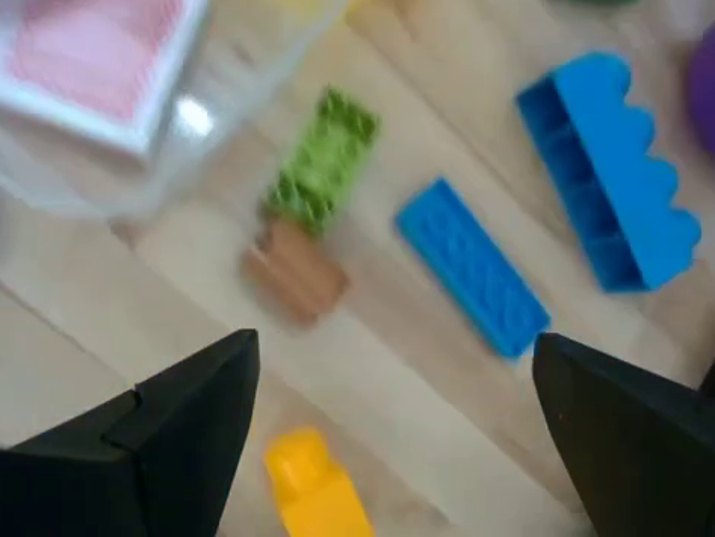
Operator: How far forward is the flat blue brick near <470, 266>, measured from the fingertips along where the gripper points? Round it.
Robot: 6 in.
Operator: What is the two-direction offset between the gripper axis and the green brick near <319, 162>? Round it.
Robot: 1 in left, then 1 in up.
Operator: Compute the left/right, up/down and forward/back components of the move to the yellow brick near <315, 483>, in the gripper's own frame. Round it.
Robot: 1 in left, then 4 in down, then 2 in forward.
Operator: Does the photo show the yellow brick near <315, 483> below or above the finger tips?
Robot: Below.
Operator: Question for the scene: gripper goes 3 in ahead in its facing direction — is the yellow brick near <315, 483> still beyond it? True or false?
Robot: False.
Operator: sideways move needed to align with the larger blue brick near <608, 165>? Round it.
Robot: 5 in right.
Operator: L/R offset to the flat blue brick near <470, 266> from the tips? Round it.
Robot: 2 in right.
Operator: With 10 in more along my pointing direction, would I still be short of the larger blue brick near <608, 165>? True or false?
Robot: False.
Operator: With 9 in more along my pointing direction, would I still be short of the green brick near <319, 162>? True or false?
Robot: False.
